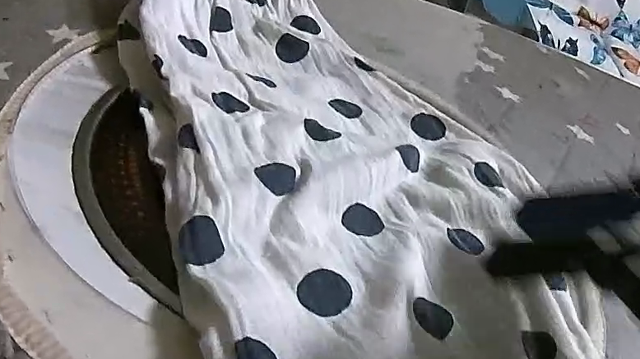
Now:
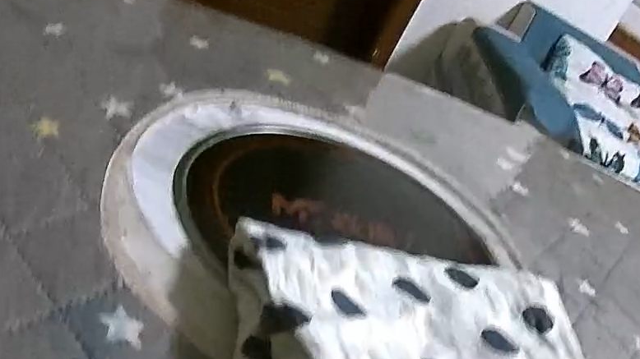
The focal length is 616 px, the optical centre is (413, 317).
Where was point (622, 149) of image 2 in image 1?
[574, 34]
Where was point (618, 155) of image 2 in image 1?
[570, 41]
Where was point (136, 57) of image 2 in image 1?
[17, 2]
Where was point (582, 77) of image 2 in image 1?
out of view
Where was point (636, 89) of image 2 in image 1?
out of view
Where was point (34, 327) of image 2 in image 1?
out of view
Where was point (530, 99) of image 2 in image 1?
out of view
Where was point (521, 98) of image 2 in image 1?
out of view
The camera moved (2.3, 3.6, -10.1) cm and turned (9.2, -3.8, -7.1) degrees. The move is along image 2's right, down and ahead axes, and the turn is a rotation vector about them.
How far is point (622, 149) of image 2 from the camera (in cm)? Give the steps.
Same point in image 1: (574, 34)
Lens distortion: too large to triangulate
Depth by eye ~ 219.0 cm
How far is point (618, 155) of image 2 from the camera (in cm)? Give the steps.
Same point in image 1: (570, 41)
Lens distortion: too large to triangulate
Depth by eye ~ 216.8 cm
